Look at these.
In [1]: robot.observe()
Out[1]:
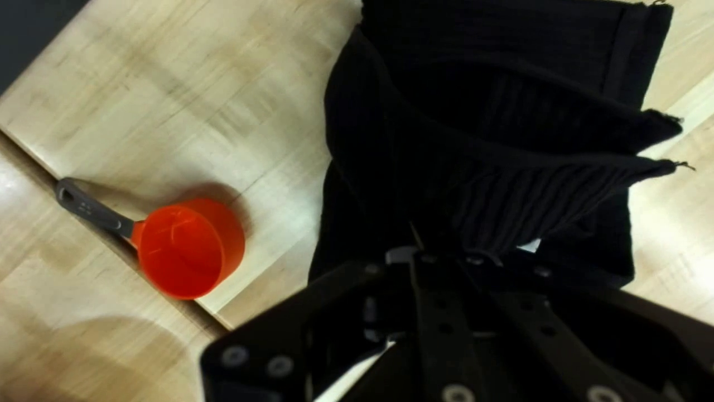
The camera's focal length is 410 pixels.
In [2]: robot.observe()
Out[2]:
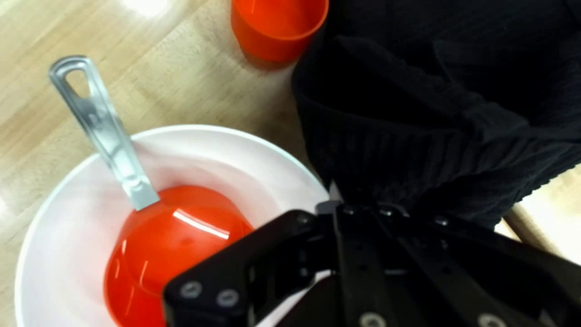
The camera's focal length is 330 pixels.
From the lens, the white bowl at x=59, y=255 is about 7.0 inches away.
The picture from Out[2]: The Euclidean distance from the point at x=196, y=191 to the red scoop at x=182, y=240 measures 1.5 inches.
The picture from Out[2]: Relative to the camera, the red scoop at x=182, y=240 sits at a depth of 8.9 inches.
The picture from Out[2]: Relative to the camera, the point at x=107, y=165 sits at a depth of 6.5 inches.
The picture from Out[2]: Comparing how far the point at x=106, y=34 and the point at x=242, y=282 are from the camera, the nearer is the point at x=242, y=282.
